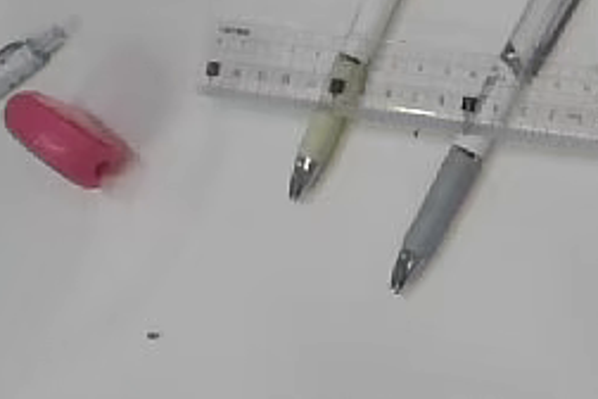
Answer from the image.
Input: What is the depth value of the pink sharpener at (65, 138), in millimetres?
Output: Approximately 423 millimetres.
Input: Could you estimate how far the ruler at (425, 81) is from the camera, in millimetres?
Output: Approximately 414 millimetres.
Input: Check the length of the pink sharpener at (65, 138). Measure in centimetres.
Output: Approximately 4.7 centimetres.
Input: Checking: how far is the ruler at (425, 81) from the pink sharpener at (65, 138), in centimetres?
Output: Approximately 13.2 centimetres.
